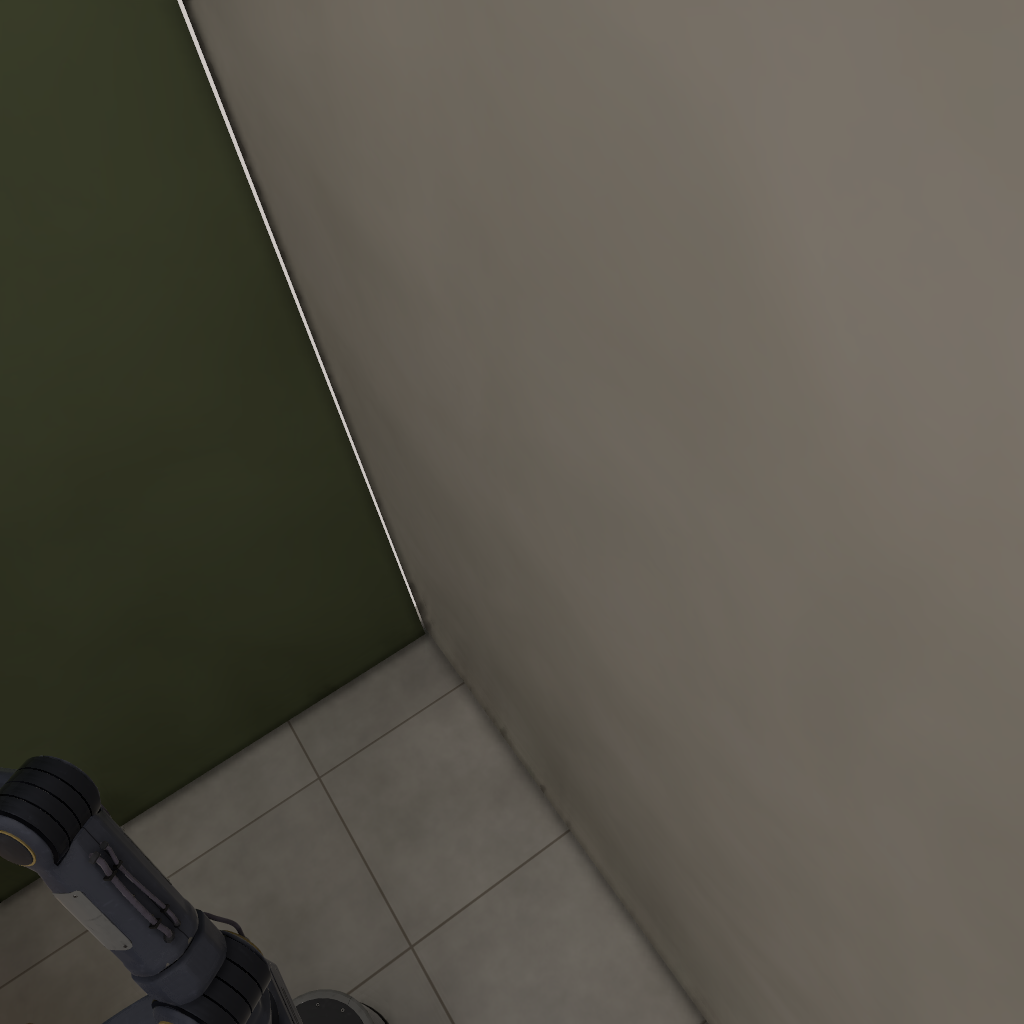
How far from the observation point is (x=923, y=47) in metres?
0.315

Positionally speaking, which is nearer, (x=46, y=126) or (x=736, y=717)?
(x=736, y=717)

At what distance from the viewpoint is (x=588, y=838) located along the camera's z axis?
197.5 cm

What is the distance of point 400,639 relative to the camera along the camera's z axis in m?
2.487

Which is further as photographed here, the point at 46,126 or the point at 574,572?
the point at 46,126

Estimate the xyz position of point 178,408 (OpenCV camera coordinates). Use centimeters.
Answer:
(-60.2, -18.7, 157.5)

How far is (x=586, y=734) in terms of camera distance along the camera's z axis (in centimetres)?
141.5

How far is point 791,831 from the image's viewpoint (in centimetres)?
84.4

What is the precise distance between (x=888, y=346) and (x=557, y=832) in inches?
77.21

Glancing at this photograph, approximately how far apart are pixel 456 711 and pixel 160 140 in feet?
5.251

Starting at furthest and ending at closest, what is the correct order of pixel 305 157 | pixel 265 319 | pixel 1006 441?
pixel 265 319 > pixel 305 157 > pixel 1006 441

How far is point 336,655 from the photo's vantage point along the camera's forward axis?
235.7cm

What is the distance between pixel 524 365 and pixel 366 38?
0.303 metres

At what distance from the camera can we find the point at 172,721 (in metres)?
2.139

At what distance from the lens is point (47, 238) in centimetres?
126.5

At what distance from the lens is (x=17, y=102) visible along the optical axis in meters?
1.138

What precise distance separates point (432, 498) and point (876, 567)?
1.045 metres

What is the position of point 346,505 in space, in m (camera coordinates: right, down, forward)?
(-0.379, -0.015, 1.996)

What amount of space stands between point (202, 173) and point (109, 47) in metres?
0.210

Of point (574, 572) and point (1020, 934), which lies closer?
point (1020, 934)

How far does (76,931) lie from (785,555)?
224.4 centimetres

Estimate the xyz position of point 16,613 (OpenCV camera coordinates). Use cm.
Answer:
(-94.5, 19.4, 166.2)

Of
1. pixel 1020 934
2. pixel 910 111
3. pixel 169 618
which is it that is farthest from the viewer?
pixel 169 618
